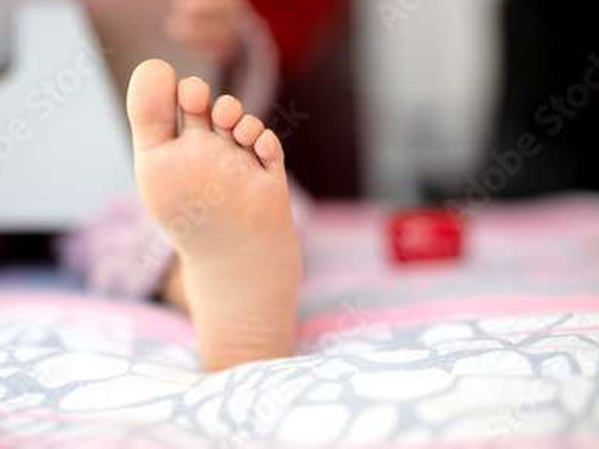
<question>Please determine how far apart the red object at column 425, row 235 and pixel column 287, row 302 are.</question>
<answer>~343 millimetres.</answer>
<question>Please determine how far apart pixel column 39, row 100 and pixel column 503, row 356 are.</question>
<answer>~556 millimetres.</answer>
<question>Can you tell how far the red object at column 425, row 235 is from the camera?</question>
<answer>~1155 millimetres.</answer>
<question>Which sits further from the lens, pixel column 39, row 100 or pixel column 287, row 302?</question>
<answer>Pixel column 39, row 100.</answer>
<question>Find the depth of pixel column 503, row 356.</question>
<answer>~734 millimetres.</answer>
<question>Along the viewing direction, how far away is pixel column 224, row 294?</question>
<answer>~854 millimetres.</answer>
